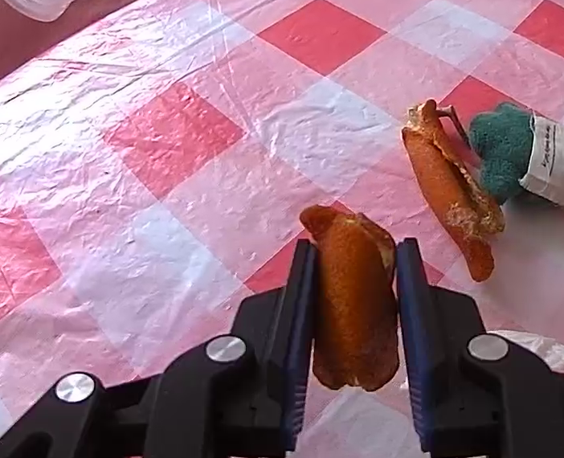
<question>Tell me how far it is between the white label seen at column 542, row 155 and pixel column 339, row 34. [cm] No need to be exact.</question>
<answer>about 15 centimeters</answer>
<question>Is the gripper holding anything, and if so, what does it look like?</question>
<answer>A brownish-orange, wrinkled, elongated object</answer>
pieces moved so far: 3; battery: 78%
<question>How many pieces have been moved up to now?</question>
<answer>3 pieces</answer>
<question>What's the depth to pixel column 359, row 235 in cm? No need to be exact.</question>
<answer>about 12 centimeters</answer>
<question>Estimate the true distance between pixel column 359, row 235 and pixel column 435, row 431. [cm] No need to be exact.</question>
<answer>about 6 centimeters</answer>
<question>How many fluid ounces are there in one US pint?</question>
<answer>16 fluid ounces</answer>
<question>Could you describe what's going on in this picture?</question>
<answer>A black two-fingered gripper is over a table covered with a shiny red and white checked plastic cloth, with a brownish-orange, wrinkled object between its fingers. A similar orange-brown piece lies to the upper right, beside a fuzzy green item with a white tag or band.</answer>
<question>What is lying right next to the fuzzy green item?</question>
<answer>An orange-brown elongated piece</answer>
